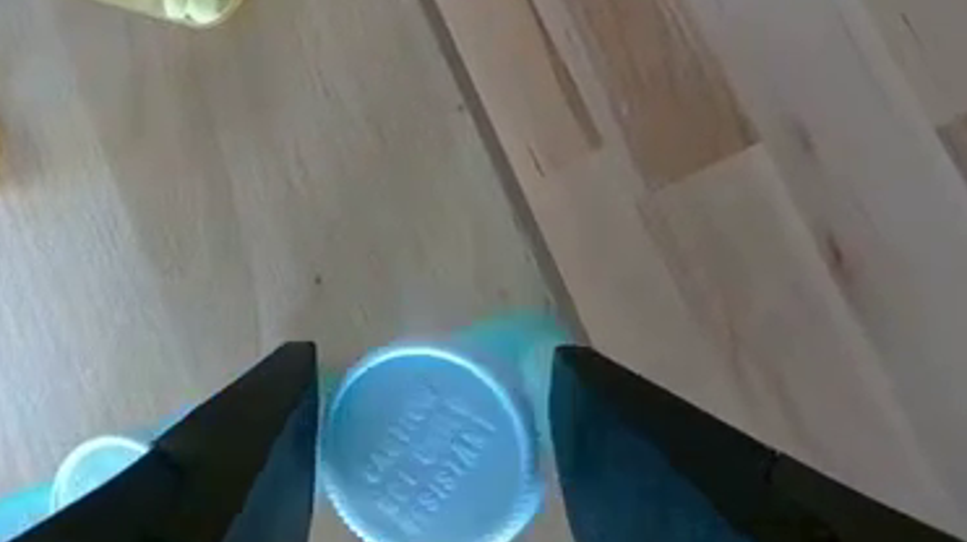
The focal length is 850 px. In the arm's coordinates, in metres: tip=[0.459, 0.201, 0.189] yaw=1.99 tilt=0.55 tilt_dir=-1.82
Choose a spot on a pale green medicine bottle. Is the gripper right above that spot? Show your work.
Pale green medicine bottle: pixel (431, 454)
Spot straight below the gripper: (451, 386)
Offset right in the picture ≈ 0.001 m
Offset up in the picture ≈ -0.007 m
Picture right, in the arm's axes = (cos(yaw), sin(yaw)) = (cos(1.99), sin(1.99)) = (-0.407, 0.913)
Picture up, in the arm's axes = (-sin(yaw), cos(yaw)) = (-0.913, -0.407)
Move = offset right · picture right + offset up · picture up = 0.001 · (-0.407, 0.913) + (-0.007) · (-0.913, -0.407) = (0.006, 0.004) m
Goal = tip + move = (0.459, 0.201) + (0.006, 0.004) = (0.465, 0.205) m
Distance to move = √(0.006² + 0.004²) = 0.007 m
Lined up (within 0.02 m)? 0.007 < 0.02, so yes
